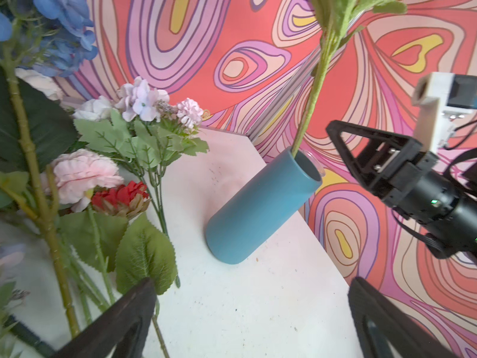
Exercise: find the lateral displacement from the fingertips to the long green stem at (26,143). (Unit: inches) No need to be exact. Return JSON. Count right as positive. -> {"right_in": -9}
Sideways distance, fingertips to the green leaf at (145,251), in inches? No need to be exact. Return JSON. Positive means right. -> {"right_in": -5}
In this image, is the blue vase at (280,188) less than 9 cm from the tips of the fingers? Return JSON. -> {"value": false}
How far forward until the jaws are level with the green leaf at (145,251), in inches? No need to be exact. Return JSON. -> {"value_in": 5}
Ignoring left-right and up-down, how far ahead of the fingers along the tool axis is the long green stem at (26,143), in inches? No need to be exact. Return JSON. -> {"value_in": 5}
